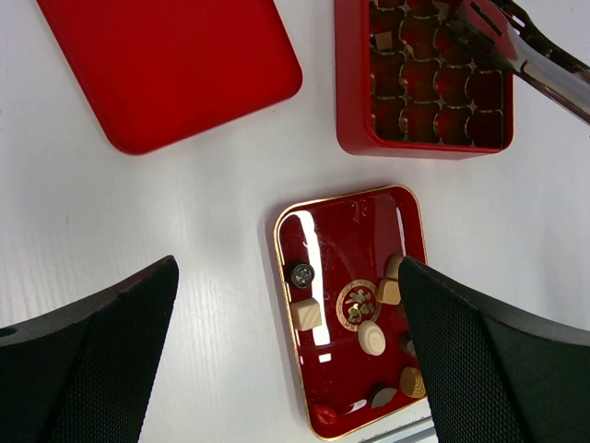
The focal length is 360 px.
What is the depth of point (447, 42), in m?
0.369
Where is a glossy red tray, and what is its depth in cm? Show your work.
Pixel: (336, 230)
Edge pixels: (340, 196), (383, 418)
Size in the image = sqrt((383 - 340)^2 + (418 - 196)^2) = 226 px
Real size: about 23.7 cm
Distance from the camera = focal length * real size / size in the image = 360 * 23.7 / 226 = 37.8 cm
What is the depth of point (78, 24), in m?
0.288
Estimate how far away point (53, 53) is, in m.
0.284
